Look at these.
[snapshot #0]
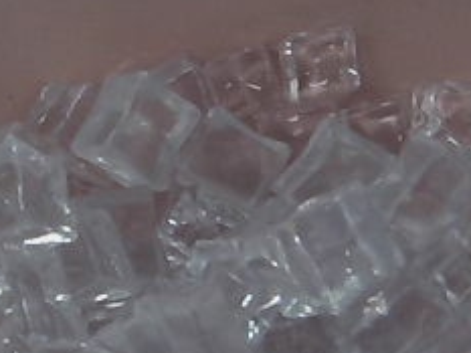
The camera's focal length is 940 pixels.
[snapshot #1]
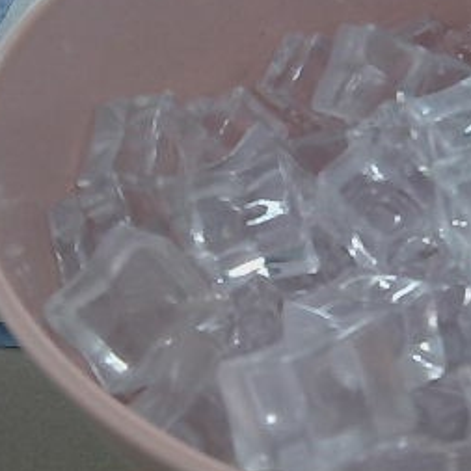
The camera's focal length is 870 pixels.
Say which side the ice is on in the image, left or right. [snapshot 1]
left
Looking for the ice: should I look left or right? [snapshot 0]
left
